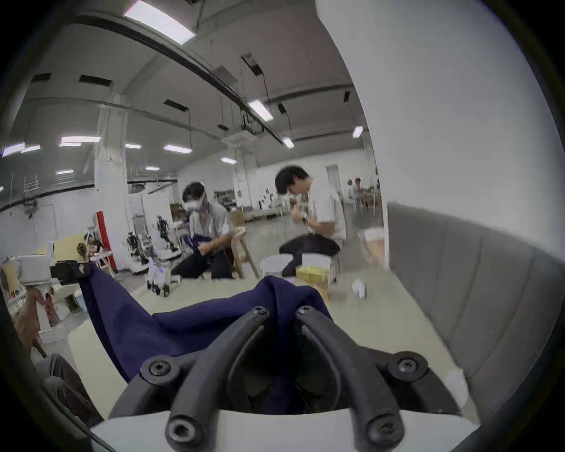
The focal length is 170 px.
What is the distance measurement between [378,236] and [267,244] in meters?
2.399

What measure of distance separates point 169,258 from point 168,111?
5.678m

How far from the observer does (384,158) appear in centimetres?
95.6

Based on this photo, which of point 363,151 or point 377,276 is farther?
point 363,151

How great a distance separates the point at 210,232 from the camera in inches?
56.43

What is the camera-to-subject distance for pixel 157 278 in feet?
3.306

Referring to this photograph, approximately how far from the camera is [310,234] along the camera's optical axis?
132.6cm

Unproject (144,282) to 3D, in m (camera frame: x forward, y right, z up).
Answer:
(2.442, -2.701, -1.098)

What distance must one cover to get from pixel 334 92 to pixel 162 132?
8.024 metres

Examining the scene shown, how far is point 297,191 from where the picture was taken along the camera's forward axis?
1.264 meters

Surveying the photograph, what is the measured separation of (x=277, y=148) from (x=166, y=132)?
5.853 m

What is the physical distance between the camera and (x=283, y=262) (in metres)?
1.341

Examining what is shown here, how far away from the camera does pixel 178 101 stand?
4.213 meters

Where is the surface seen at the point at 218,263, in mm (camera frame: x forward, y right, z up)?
(1343, -546, -319)

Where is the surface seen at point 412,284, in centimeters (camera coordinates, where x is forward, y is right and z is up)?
(55.4, 56.2, -24.9)

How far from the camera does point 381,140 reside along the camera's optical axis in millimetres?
922

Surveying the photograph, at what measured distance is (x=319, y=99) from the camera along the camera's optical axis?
6195 mm

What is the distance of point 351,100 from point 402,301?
903.7 cm

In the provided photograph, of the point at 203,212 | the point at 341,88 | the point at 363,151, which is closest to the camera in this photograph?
the point at 203,212

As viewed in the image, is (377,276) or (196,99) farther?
(196,99)

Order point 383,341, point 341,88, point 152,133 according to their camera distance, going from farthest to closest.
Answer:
1. point 152,133
2. point 341,88
3. point 383,341

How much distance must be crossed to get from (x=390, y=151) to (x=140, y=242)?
4599 mm

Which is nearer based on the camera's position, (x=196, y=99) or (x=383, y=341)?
(x=383, y=341)
